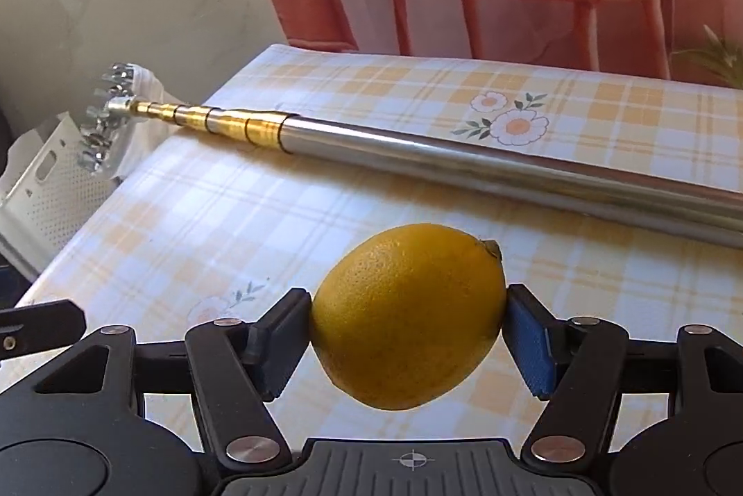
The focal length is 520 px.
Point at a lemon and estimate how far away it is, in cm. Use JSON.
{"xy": [405, 315], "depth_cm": 11.3}
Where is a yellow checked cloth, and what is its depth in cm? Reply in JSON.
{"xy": [209, 234], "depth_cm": 33.8}
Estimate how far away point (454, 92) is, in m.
0.40
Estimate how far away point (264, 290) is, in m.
0.29
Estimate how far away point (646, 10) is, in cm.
57.8
